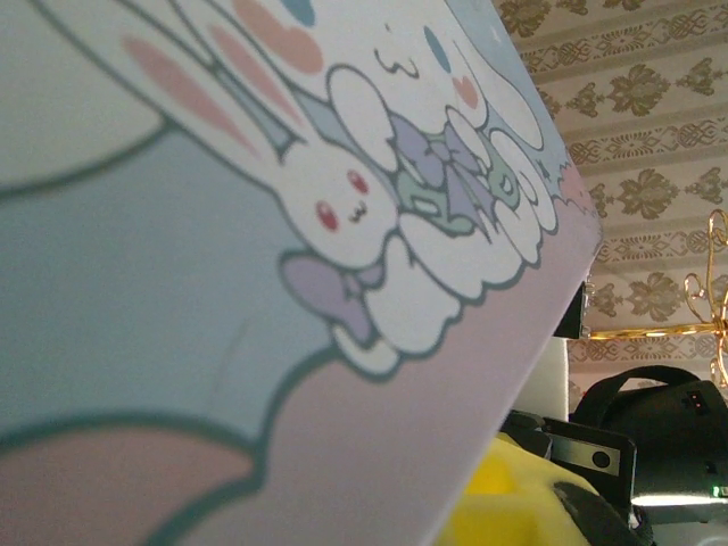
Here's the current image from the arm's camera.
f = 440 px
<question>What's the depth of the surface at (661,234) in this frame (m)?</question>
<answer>0.592m.</answer>
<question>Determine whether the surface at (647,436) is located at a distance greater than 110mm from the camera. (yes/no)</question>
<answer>Yes.</answer>
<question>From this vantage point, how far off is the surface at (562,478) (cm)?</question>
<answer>6.5cm.</answer>
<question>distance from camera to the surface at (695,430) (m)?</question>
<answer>0.207m.</answer>
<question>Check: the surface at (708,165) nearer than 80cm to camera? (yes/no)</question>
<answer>Yes.</answer>
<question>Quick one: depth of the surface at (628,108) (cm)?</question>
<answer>59.6cm.</answer>
